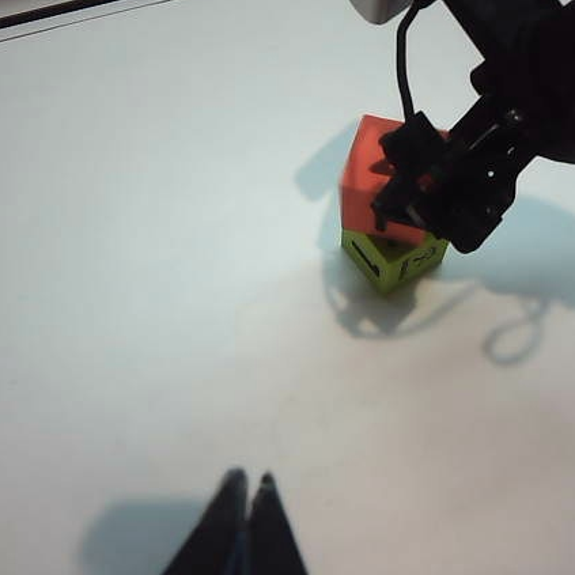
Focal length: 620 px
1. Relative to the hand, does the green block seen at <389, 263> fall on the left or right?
Right.
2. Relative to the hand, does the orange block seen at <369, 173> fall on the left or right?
Right.
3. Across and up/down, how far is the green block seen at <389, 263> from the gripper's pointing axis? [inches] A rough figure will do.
2 inches right, 4 inches down.
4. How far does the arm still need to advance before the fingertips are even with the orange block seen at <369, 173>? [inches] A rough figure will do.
10 inches.
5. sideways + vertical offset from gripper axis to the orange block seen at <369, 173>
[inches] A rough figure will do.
2 inches right, 2 inches down.
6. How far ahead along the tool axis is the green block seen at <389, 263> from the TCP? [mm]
260 millimeters.
